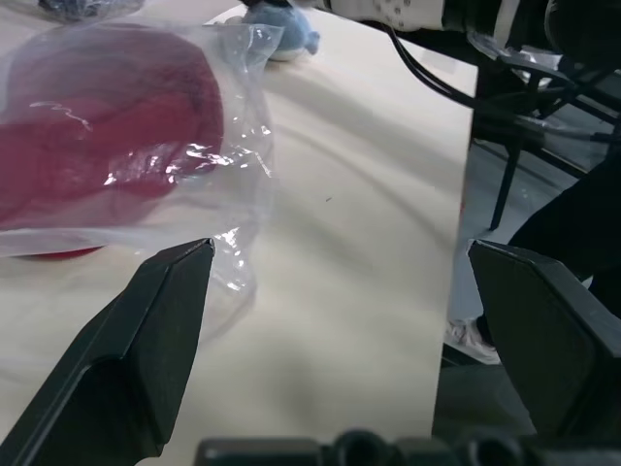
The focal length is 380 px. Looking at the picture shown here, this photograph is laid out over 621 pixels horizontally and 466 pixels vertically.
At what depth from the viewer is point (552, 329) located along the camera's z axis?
2.68 inches

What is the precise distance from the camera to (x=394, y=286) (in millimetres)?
281

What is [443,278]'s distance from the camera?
0.967 feet

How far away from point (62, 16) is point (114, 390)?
52.9cm

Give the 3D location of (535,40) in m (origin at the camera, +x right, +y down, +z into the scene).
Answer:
(0.156, -0.136, 0.256)

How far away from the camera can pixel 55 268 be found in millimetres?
236

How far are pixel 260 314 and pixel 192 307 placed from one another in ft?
0.54

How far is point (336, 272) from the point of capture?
0.28m

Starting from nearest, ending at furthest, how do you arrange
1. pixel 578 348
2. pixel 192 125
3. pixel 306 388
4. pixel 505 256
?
pixel 578 348, pixel 505 256, pixel 306 388, pixel 192 125

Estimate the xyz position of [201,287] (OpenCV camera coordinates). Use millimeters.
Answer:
(-26, 12, 92)

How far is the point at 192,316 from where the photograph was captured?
86 mm

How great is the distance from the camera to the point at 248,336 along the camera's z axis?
0.23 m

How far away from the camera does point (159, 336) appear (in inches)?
2.66

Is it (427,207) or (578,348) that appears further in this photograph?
(427,207)

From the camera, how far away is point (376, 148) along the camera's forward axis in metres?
0.39

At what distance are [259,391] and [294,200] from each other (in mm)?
158

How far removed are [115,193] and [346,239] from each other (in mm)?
172

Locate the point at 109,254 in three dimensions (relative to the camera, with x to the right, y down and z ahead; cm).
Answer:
(-13.1, 1.1, 24.9)

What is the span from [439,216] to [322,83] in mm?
226

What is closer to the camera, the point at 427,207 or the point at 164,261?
the point at 164,261

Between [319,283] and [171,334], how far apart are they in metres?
0.20

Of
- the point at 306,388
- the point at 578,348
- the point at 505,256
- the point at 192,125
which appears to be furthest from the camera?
the point at 192,125
